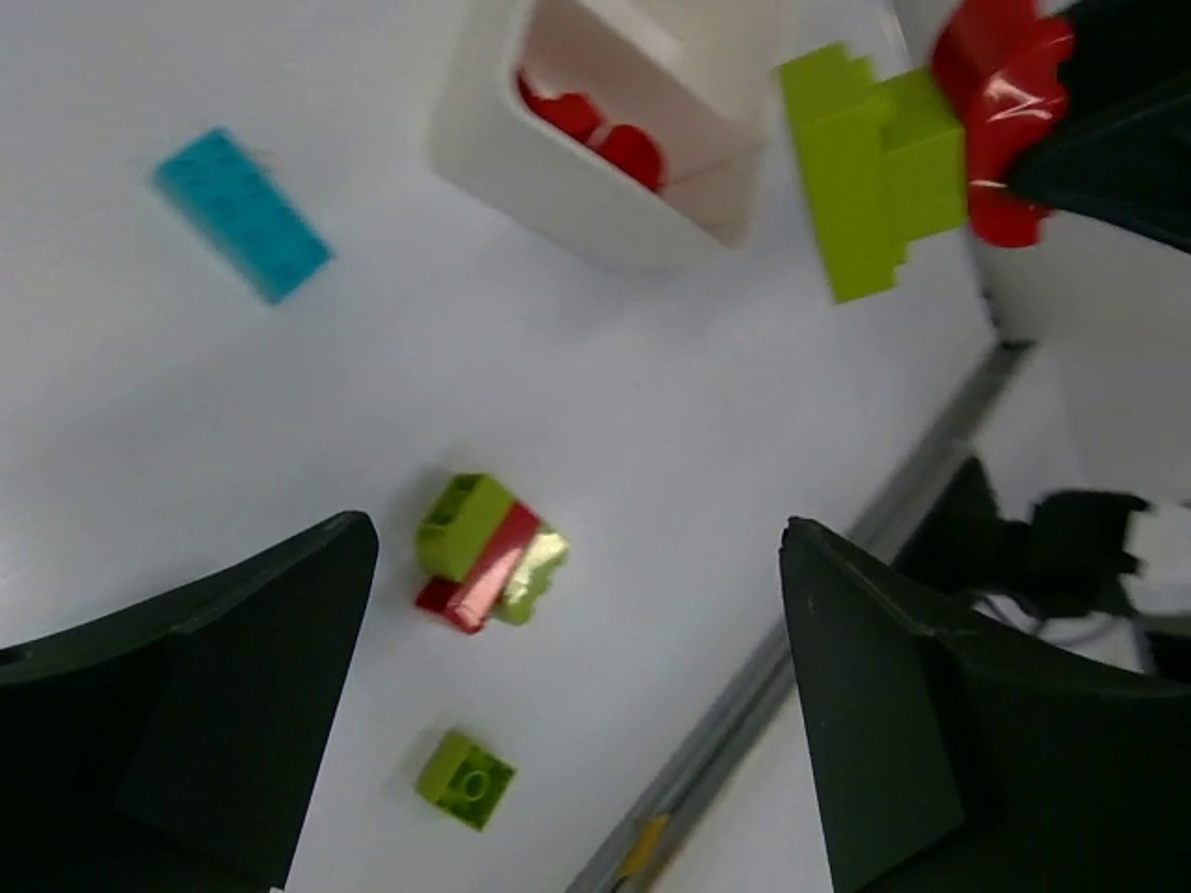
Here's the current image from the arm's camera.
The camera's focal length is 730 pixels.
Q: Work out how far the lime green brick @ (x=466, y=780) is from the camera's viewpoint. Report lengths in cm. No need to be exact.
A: 33
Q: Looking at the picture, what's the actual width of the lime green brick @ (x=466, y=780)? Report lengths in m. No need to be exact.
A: 0.04
